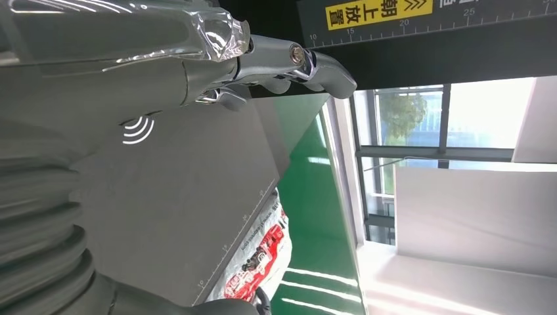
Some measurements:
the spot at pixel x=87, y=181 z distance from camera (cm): 20
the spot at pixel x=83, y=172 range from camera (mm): 199
